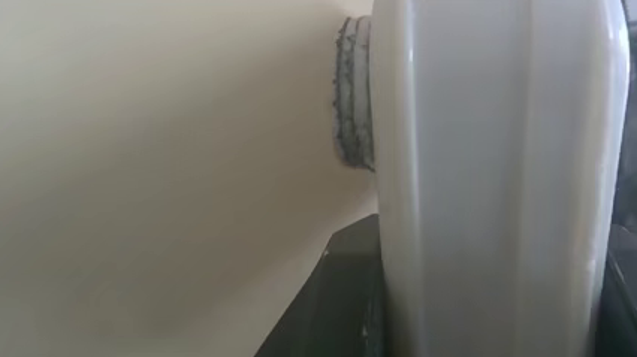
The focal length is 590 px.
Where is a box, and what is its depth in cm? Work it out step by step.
Position in the image: (501, 205)
Opposite edges: (382, 250), (606, 250)
Span in the image = 606 - 382 = 224 px
Physical span ≈ 2.4 cm
Distance = focal length * physical span / span in the image = 590 * 2.4 / 224 = 6.3 cm
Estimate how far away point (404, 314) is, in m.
0.07
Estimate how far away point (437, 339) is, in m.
0.07
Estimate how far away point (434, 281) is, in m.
0.06
